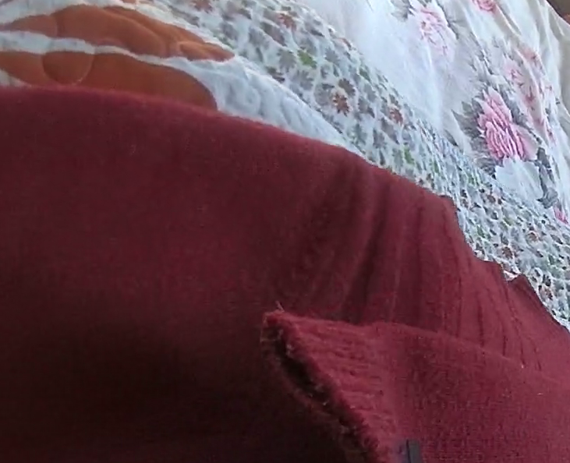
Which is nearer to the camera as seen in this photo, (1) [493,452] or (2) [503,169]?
(1) [493,452]

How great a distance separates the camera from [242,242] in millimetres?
154

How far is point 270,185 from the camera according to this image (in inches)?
6.48

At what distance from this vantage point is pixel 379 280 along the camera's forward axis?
0.19 metres

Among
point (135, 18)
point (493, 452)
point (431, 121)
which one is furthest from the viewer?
point (431, 121)

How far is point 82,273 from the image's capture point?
0.11 m

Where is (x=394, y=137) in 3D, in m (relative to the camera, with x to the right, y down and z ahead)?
(0.067, -0.062, 0.300)

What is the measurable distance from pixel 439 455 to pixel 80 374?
0.13 metres

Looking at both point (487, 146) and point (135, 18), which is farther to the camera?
point (487, 146)

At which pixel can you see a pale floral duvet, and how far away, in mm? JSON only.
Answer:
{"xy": [463, 35], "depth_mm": 706}

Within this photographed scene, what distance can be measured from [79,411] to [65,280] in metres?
0.03

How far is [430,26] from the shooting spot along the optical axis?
665mm

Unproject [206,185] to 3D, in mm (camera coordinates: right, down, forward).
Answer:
(-25, -15, 148)

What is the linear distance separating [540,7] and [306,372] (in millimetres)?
1107

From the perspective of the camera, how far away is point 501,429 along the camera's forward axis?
187 millimetres

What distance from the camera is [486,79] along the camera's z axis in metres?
0.70

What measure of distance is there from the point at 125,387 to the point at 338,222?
0.10 m

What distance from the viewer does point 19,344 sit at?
0.10 meters
